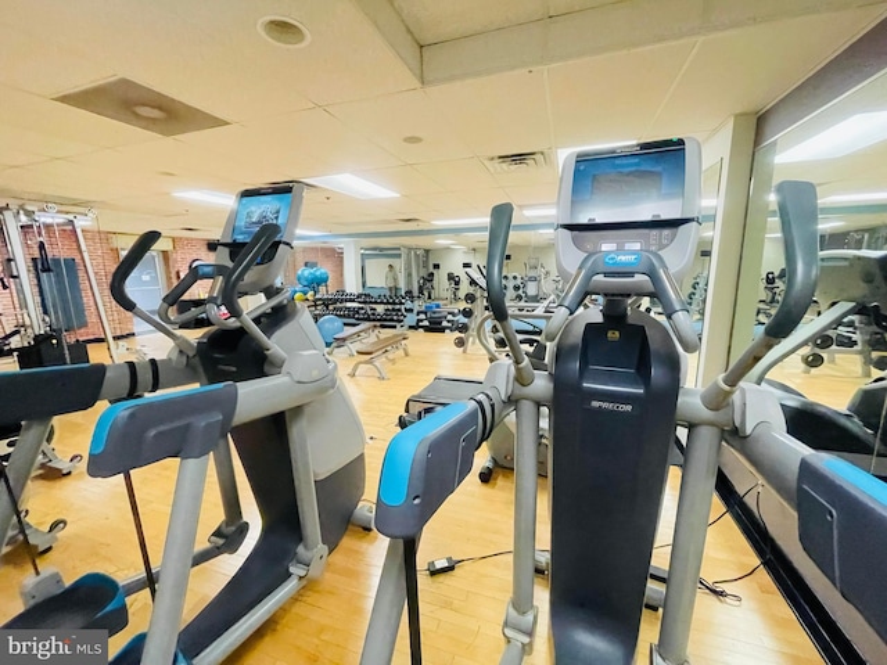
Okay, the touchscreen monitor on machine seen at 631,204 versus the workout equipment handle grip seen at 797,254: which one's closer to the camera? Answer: The workout equipment handle grip
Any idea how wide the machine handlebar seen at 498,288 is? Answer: 39 millimetres
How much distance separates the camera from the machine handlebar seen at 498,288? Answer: 1033 millimetres
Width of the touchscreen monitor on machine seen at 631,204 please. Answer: 403 millimetres
